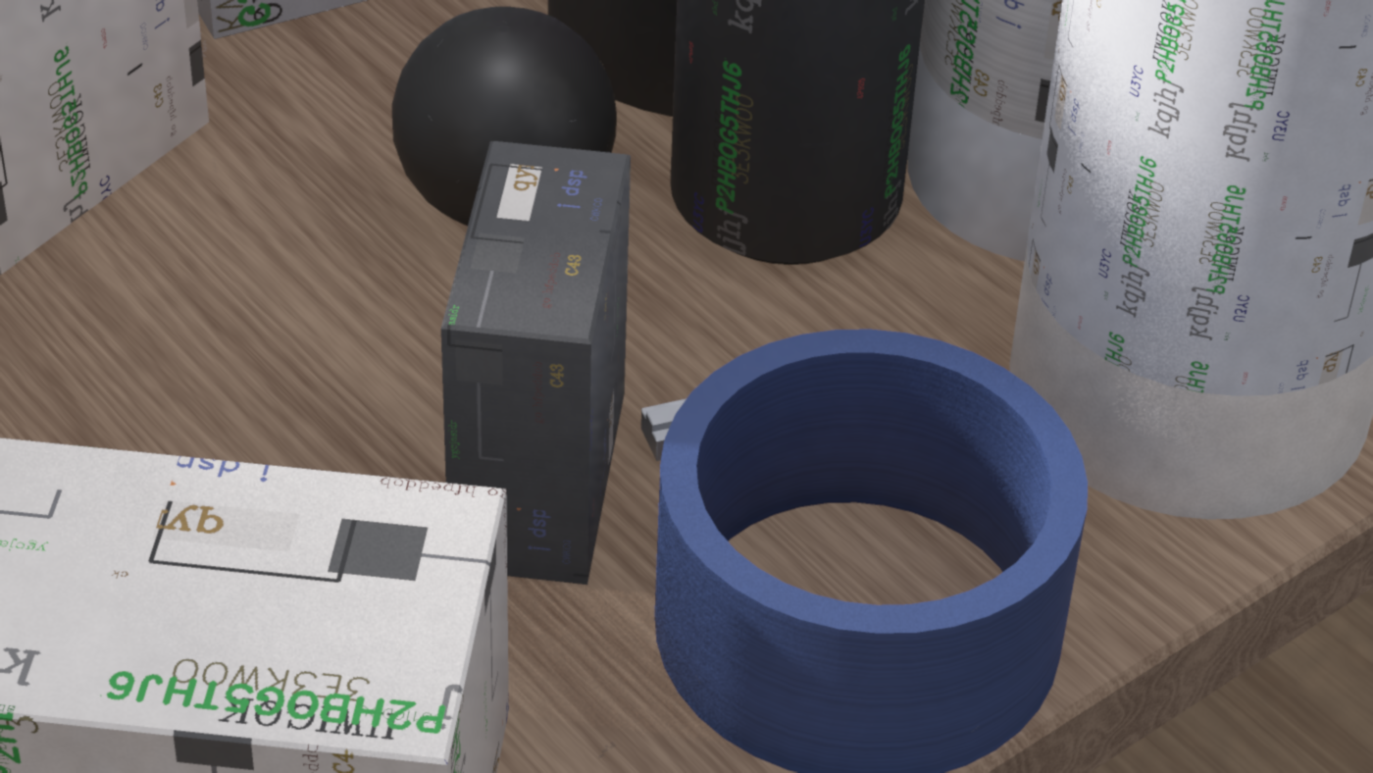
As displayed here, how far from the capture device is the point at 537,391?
63.7 centimetres

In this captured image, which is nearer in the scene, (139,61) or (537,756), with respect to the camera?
(537,756)

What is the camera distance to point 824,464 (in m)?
0.689

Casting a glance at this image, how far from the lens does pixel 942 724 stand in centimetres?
62.9

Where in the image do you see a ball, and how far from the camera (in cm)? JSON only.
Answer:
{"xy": [495, 99], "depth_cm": 72.5}

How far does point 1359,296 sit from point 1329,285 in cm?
1.2

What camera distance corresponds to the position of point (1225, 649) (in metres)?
0.688

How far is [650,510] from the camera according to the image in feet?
2.281

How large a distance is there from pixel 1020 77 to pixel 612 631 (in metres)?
0.173

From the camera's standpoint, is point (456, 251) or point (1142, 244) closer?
point (1142, 244)

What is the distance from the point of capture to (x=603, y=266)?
64.2 cm

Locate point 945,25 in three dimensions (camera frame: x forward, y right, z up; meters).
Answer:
(0.737, 0.064, 0.089)

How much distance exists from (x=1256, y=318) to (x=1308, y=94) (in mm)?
62

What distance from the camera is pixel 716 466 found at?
0.664 metres

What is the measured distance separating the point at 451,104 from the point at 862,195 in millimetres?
104

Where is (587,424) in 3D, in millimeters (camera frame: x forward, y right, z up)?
(641, -21, -8)

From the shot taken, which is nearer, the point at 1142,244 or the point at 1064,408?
the point at 1142,244

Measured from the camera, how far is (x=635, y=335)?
738 millimetres
